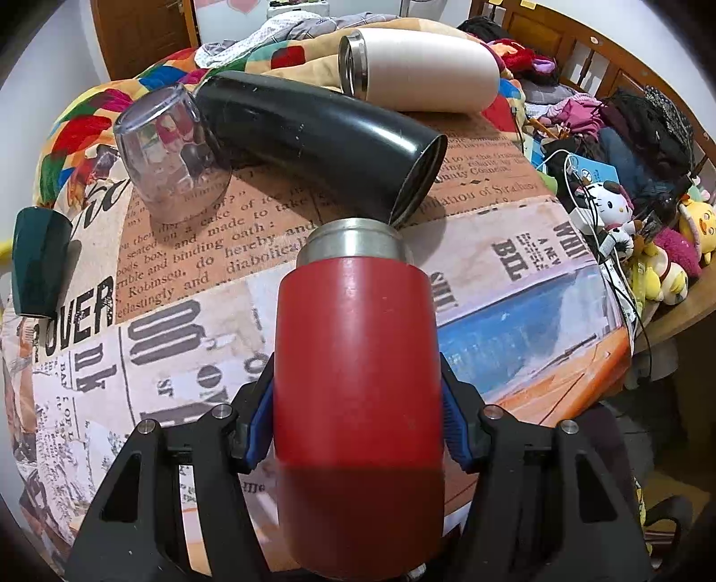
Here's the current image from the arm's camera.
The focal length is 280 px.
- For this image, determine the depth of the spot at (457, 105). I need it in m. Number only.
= 0.195
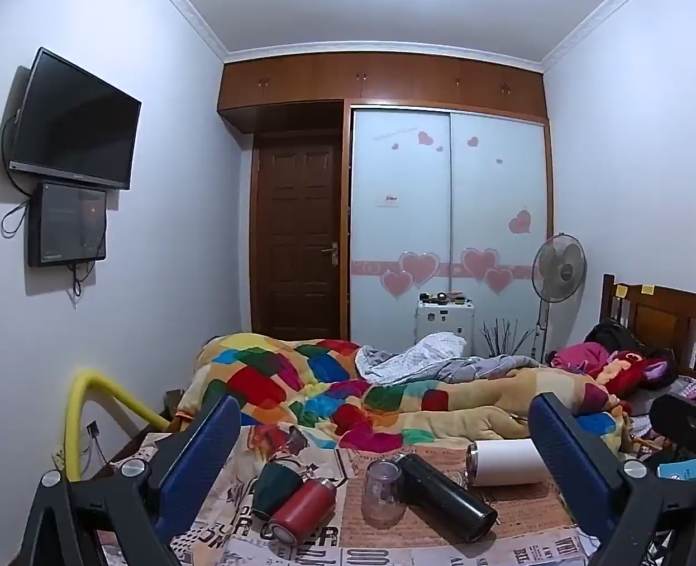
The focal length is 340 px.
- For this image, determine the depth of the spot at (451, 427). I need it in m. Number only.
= 0.818
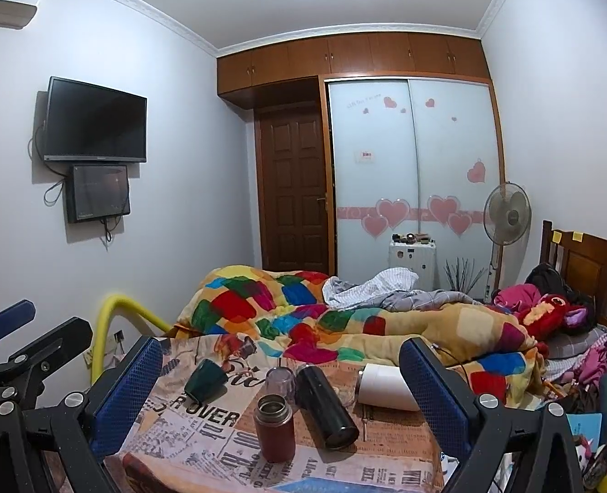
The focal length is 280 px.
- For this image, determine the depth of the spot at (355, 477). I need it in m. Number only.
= 0.322
